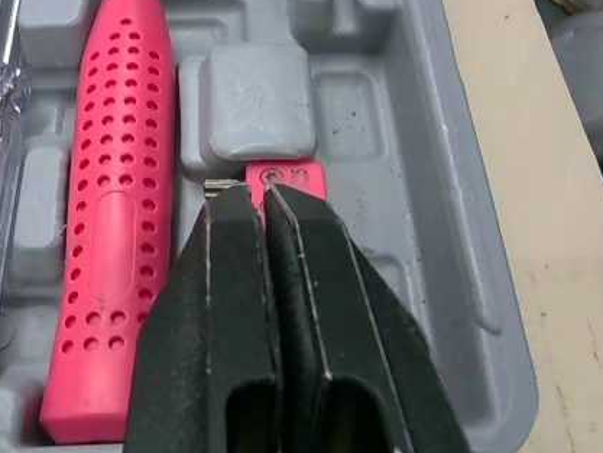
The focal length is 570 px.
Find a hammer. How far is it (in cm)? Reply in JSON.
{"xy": [106, 240], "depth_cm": 10.5}
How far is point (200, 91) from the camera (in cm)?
12.5
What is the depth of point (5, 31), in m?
0.14
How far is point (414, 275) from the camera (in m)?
0.11
